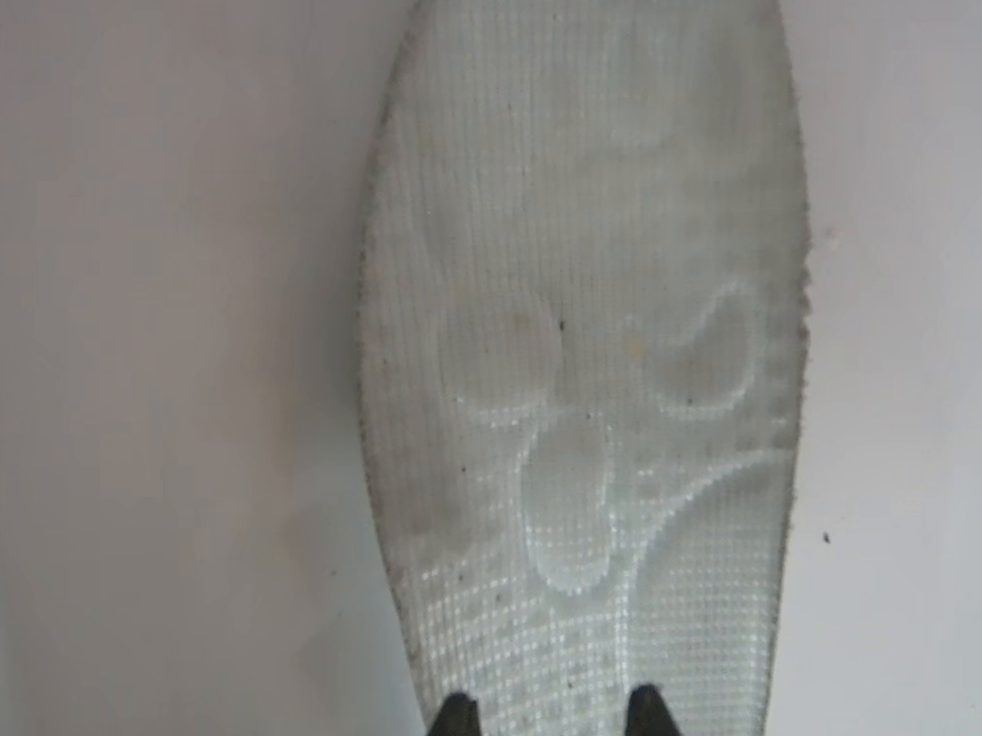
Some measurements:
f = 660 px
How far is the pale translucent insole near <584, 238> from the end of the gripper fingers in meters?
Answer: 0.071
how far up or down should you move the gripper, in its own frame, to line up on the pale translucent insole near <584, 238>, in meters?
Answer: 0.051 up
